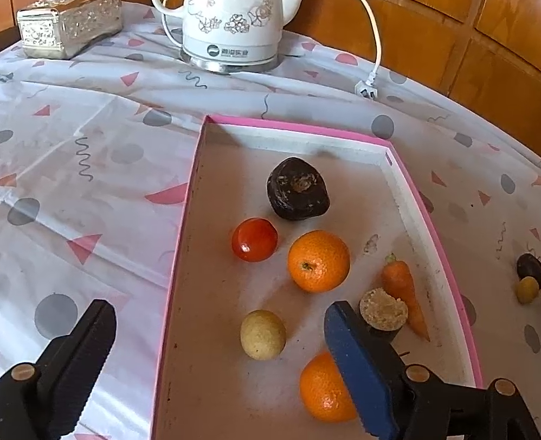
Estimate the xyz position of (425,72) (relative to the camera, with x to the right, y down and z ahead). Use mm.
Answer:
(275, -245, 489)

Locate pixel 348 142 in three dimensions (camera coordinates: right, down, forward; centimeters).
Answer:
(7.8, -7.5, 31.8)

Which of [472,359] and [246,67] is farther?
[246,67]

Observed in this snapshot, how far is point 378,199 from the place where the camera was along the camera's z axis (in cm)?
29.7

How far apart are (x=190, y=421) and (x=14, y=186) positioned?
239 millimetres

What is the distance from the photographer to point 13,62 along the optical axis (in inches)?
15.63

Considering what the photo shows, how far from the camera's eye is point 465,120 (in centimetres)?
47.4

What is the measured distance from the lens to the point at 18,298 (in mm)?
168

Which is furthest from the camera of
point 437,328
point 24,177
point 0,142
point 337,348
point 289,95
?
point 289,95

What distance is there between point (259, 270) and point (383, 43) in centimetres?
46.5

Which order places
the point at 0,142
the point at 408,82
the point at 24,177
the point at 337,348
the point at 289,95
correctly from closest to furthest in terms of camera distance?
the point at 337,348 < the point at 24,177 < the point at 0,142 < the point at 289,95 < the point at 408,82

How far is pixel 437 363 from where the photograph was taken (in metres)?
0.197

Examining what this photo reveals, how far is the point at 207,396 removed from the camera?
0.159 meters

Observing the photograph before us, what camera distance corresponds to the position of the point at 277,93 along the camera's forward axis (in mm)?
368

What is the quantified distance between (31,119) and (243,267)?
1.000 feet

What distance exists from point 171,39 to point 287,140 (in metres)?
0.316

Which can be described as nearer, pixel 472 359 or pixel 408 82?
pixel 472 359

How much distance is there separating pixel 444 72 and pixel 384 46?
114 mm

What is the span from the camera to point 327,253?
0.196 metres

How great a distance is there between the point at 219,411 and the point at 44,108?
376 mm

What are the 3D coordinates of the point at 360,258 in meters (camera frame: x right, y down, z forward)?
(0.069, 0.029, 0.246)

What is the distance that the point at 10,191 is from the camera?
22.2 cm

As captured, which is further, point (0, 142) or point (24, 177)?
point (0, 142)
